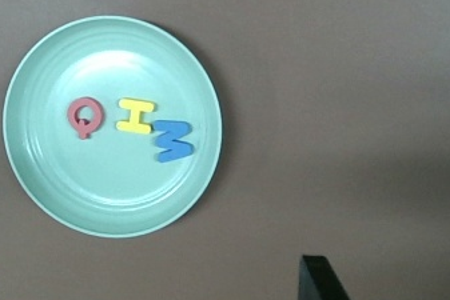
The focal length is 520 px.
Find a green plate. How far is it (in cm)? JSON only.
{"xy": [112, 180], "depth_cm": 48.3}
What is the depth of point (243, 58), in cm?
46.5
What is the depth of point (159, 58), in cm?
46.5
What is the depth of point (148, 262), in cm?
49.4
